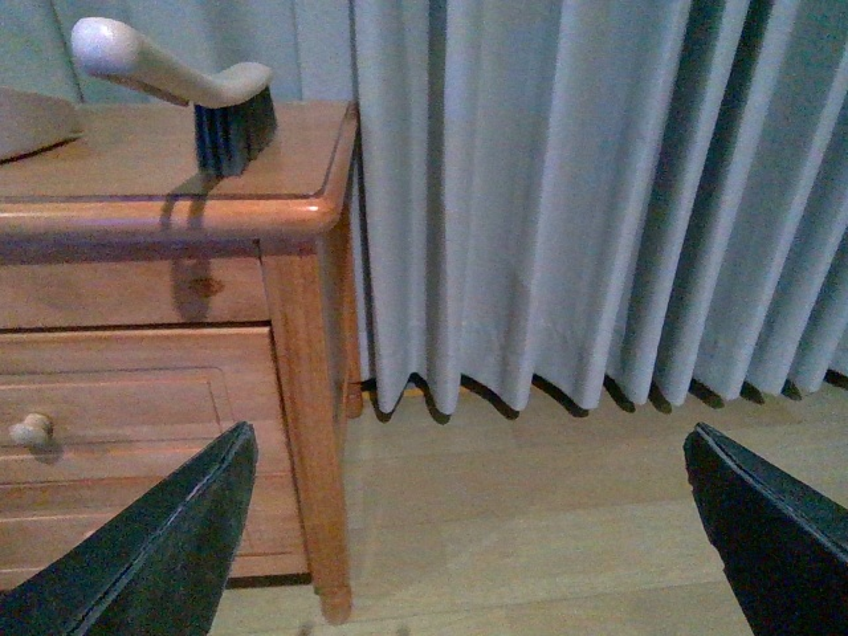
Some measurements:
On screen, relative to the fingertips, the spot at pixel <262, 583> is lower.
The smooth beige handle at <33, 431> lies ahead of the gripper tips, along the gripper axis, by 22.7 cm.
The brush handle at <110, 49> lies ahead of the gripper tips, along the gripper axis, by 18.8 cm.
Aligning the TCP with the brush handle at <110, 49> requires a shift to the left.
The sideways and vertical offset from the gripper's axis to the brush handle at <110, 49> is 14.9 cm left and 5.9 cm up.
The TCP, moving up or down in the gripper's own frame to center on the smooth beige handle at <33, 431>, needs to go 20.0 cm down.
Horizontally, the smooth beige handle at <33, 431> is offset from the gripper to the left.
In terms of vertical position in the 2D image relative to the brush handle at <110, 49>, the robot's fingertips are further down.
